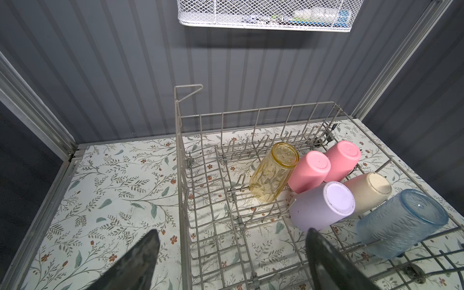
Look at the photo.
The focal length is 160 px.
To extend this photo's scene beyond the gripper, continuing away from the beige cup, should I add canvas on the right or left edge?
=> left
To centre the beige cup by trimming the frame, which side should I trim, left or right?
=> left
